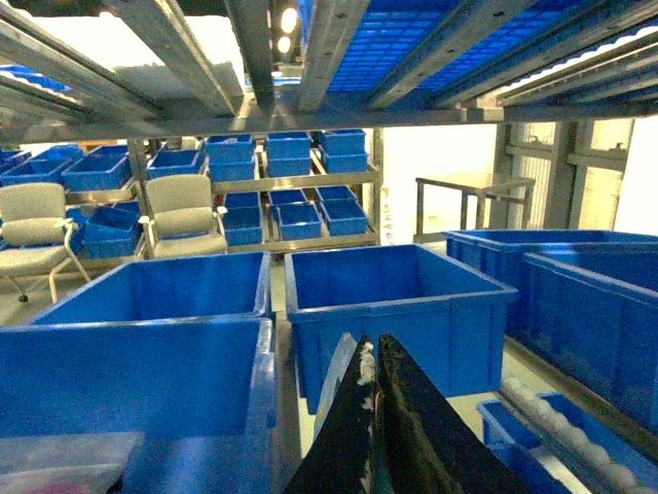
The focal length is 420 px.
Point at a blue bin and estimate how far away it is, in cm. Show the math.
Position in the image: (460, 345)
Opposite edges: (293, 334), (505, 308)
Apparent size = sqrt((505 - 293)^2 + (334 - 308)^2) = 214 px
True size ≈ 33.2 cm
Depth = focal length * true size / apparent size = 420 * 33.2 / 214 = 65.2 cm
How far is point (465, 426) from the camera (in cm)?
6.8
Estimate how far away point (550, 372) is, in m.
0.69
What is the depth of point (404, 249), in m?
1.01
